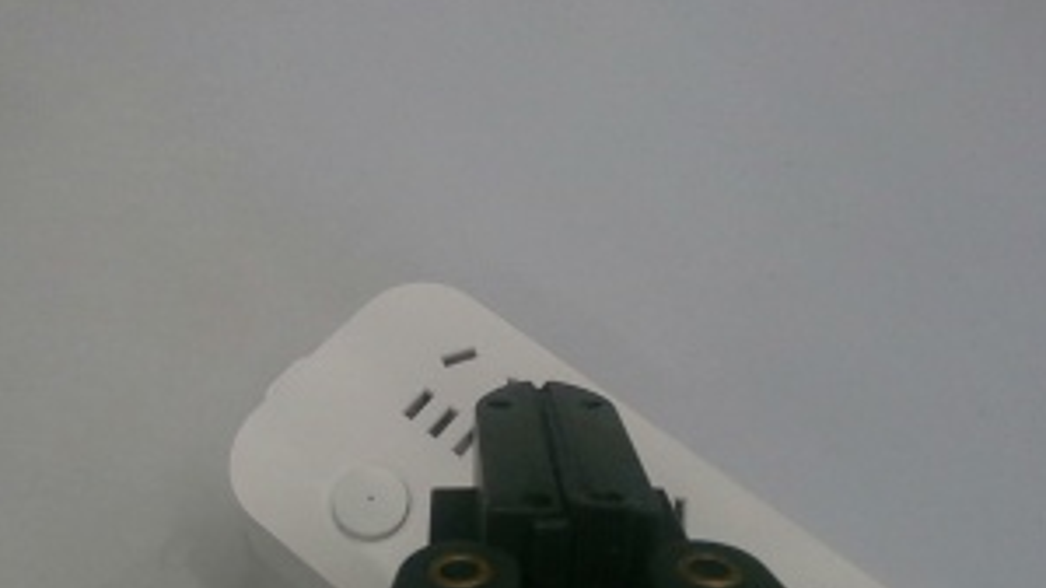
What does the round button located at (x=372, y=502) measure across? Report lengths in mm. 14 millimetres or so.
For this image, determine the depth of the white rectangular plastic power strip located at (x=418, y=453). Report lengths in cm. 15.3 centimetres, roughly.
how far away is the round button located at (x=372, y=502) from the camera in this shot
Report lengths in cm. 14.6 centimetres or so.
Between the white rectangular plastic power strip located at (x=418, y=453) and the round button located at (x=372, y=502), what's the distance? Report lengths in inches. Around 0.6 inches, point to point.
